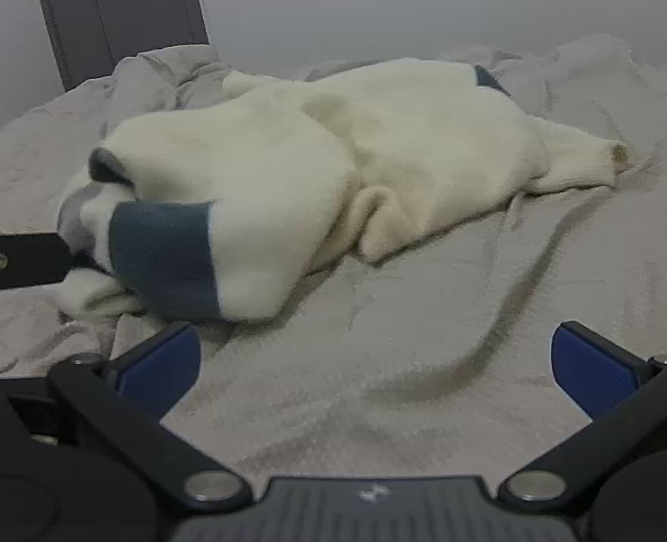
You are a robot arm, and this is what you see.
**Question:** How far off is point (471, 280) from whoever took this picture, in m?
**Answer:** approx. 0.383 metres

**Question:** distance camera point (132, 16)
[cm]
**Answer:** approx. 185.3 centimetres

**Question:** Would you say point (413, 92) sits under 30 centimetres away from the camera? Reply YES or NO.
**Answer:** NO

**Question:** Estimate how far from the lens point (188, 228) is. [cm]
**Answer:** approx. 39.4 centimetres

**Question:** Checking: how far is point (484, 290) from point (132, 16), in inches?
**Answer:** approx. 77.8 inches

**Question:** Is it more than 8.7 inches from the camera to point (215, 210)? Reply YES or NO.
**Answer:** YES

